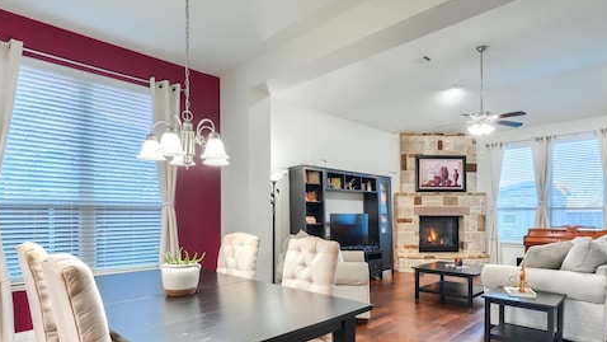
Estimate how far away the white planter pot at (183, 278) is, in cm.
199.4
